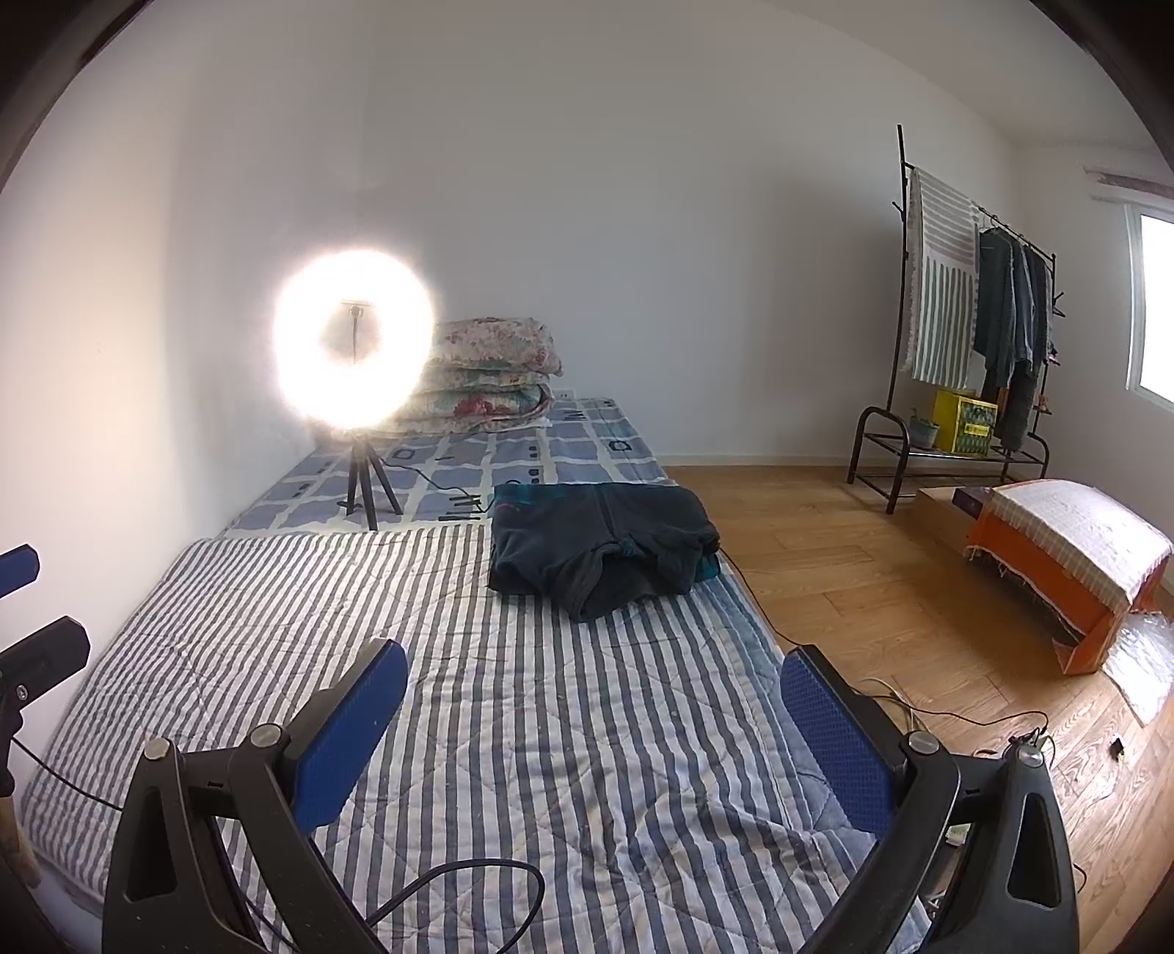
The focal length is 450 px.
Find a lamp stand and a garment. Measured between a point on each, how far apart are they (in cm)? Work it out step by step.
Lamp stand: at (365, 459), depth ≈ 75.7 cm
Garment: at (593, 548), depth ≈ 58.5 cm
Gap in the image plane ≈ 44.2 cm
Depth gap = 75.7 - 58.5 = 17.2 cm
Total distance = sqrt(gap in the image plane^2 + depth gap^2) = sqrt(44.2^2 + 17.2^2) = 47.4 cm
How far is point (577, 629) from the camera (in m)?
0.53
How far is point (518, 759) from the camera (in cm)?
36.5
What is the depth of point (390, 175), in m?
1.30
